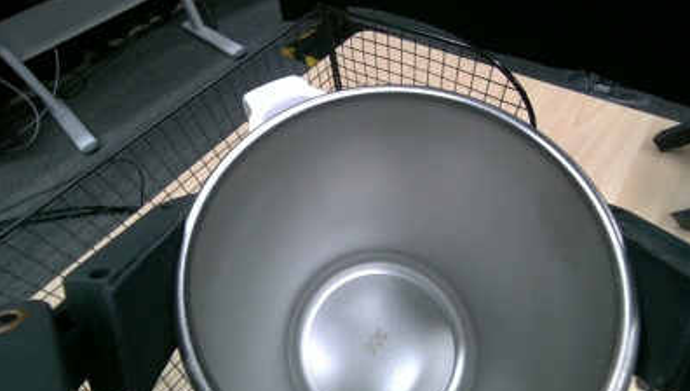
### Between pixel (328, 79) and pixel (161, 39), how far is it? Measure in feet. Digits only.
6.0

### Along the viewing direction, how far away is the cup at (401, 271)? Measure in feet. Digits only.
0.4

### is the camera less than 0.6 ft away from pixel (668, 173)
no

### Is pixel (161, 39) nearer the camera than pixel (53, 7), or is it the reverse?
pixel (53, 7)

